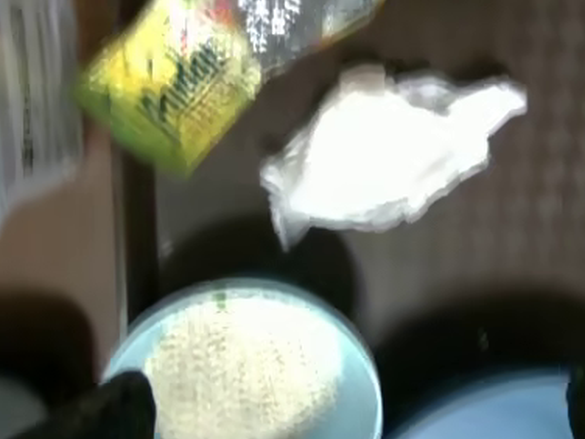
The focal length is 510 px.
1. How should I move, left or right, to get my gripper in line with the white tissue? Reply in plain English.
Right, that's it.
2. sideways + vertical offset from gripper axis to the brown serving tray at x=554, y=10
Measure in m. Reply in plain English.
Slide 0.093 m right and 0.054 m up.
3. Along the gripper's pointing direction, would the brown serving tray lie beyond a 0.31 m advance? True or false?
false
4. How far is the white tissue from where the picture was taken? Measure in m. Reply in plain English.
About 0.228 m from the camera.
